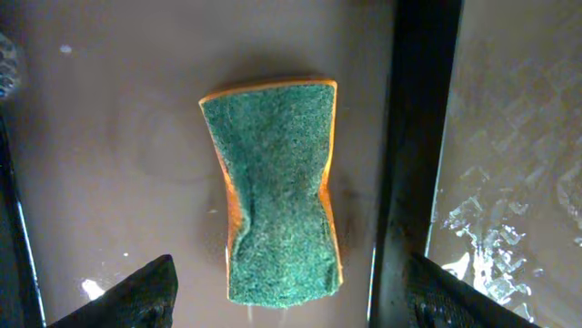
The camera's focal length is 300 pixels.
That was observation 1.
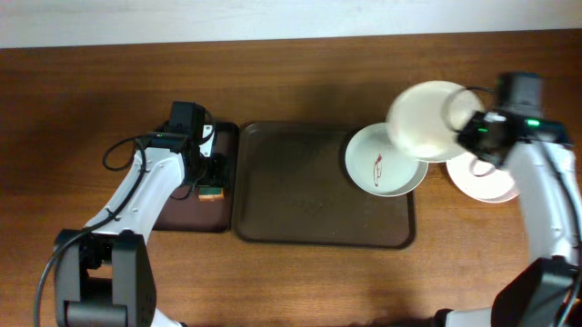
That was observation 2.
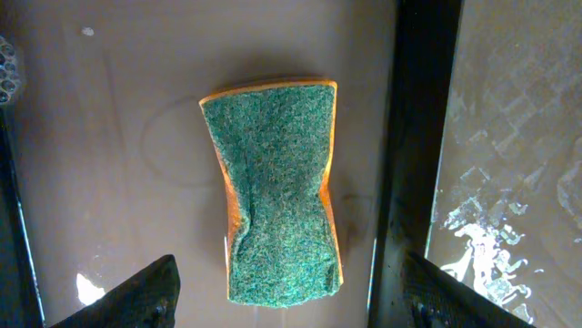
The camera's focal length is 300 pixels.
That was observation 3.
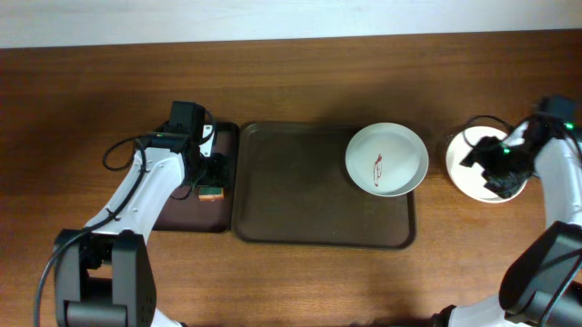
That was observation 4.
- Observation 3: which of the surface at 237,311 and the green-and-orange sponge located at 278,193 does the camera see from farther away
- Comparing the green-and-orange sponge located at 278,193 and the surface at 237,311, the more distant object is the surface at 237,311.
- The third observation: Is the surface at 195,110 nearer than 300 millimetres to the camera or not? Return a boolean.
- true
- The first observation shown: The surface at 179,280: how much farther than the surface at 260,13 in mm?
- Relative to the surface at 260,13, the surface at 179,280 is further back by 28 millimetres.
